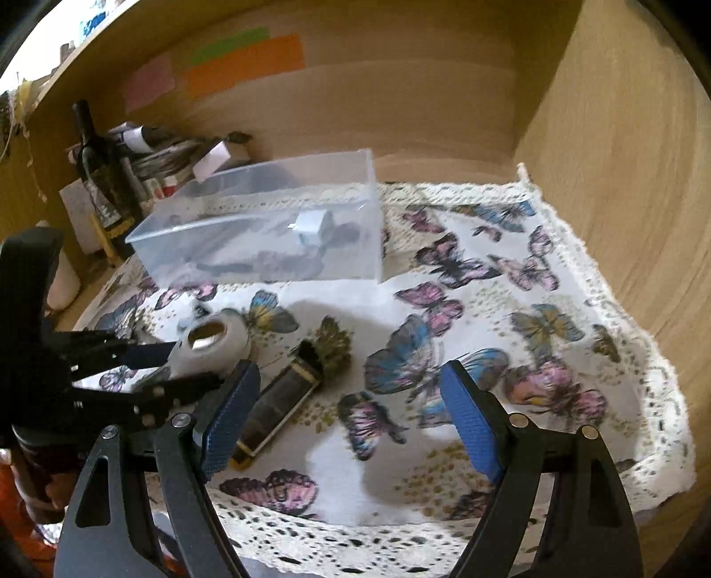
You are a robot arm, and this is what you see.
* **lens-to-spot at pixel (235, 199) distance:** 36 centimetres
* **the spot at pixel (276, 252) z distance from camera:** 22 centimetres
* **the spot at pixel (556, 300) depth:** 19 centimetres
